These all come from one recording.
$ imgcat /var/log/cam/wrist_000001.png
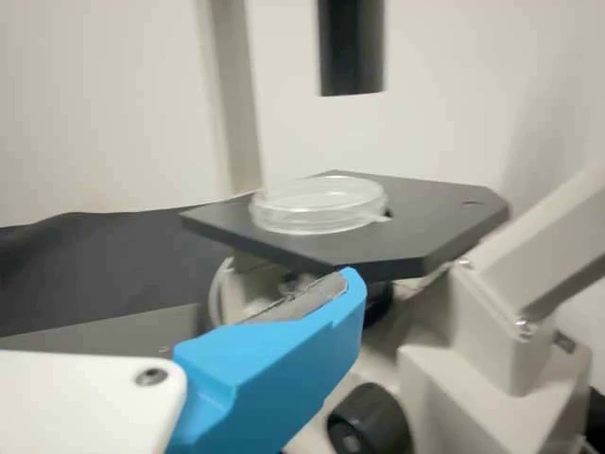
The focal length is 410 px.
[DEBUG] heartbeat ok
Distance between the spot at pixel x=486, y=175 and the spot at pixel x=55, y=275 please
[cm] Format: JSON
{"value_cm": 64.4}
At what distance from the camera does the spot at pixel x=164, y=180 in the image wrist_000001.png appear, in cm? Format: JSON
{"value_cm": 101.3}
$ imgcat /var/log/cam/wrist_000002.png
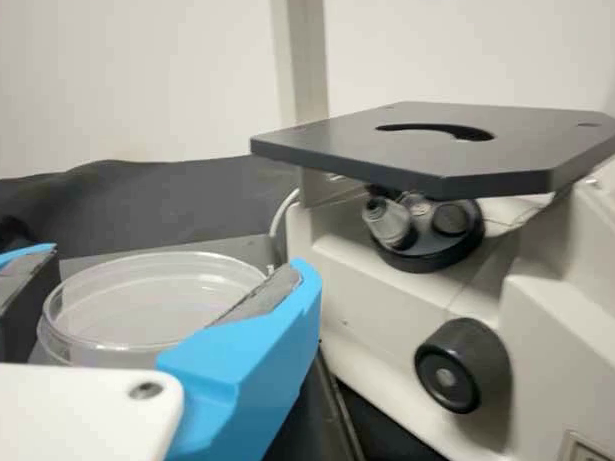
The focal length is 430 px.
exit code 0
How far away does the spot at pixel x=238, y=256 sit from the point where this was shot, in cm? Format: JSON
{"value_cm": 26.1}
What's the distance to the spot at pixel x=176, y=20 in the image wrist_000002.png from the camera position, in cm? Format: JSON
{"value_cm": 91.8}
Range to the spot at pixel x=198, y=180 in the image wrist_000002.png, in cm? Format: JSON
{"value_cm": 84.7}
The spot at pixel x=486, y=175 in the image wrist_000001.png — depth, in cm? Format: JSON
{"value_cm": 46.8}
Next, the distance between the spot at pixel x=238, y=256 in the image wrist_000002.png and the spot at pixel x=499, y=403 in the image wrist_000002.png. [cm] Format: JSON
{"value_cm": 16.7}
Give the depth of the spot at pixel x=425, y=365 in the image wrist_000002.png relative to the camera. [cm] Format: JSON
{"value_cm": 23.6}
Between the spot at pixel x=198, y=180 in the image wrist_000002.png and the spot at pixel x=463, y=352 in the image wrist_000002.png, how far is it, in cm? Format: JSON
{"value_cm": 70.8}
